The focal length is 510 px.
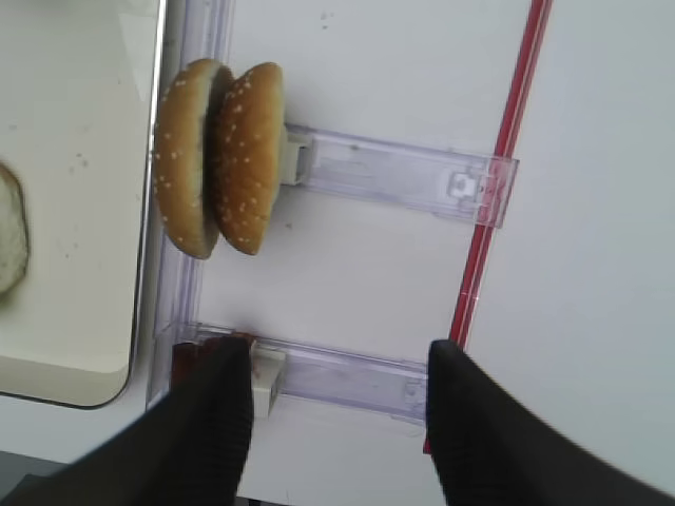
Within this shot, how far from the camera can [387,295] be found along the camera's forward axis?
30.3cm

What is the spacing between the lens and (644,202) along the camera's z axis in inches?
11.13

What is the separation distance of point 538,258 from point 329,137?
0.447 feet

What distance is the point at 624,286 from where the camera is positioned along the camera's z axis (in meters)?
0.294

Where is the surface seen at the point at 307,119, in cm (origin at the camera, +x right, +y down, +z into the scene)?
(-1.8, -6.4, 28.2)

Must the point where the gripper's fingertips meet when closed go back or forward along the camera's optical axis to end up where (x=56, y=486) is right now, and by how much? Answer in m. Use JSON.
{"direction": "back", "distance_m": 0.055}

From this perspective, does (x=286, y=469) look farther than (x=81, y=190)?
Yes

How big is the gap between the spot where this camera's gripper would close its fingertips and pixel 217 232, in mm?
148

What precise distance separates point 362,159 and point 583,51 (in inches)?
4.96

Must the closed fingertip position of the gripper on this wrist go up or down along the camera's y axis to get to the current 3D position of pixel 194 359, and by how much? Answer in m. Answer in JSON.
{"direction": "down", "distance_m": 0.032}

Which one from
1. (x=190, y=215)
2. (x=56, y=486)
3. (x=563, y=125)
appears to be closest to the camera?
(x=56, y=486)

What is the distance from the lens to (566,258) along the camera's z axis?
0.959ft

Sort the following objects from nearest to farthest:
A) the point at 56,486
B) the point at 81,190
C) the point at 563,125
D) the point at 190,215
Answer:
the point at 56,486 → the point at 190,215 → the point at 563,125 → the point at 81,190

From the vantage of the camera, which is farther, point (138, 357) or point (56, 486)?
point (138, 357)

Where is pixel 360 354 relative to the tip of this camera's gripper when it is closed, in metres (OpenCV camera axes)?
(0.012, 0.038, 0.193)

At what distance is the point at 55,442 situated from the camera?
1.109ft

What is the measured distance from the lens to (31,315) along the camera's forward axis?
0.316 metres

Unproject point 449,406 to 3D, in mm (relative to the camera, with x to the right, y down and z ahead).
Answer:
(21, 32, 98)

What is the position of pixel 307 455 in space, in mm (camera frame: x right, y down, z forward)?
(-21, 140, 330)

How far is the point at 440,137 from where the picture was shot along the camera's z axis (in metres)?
0.281

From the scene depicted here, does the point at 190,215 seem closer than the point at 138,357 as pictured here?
Yes

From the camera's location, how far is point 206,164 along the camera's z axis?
0.751 ft

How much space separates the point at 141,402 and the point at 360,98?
230mm

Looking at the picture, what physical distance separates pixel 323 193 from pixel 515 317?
0.438ft

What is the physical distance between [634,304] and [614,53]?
0.455ft

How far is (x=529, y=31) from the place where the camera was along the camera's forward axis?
0.874 ft

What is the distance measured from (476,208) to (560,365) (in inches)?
4.27
